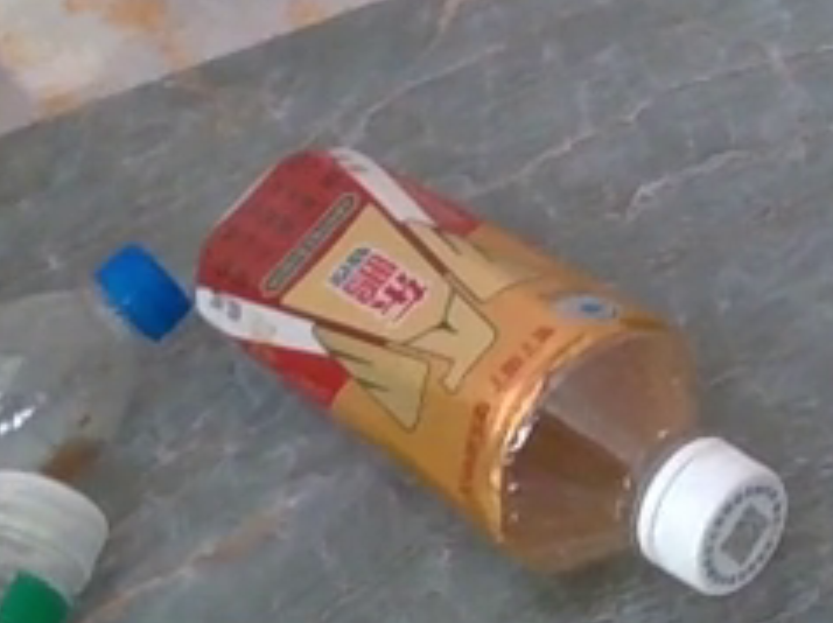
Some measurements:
> Is the width of the orange-labelled bottle located at 523,383 too great for fingers that open to 8 cm?
Nope
> Which side is the orange-labelled bottle located at 523,383 on compared to the orange label in the image, right or left?
Right
> The orange label is where the Pepsi bottle located at 22,383 has to end up. Which way does it move, left or right?
Right
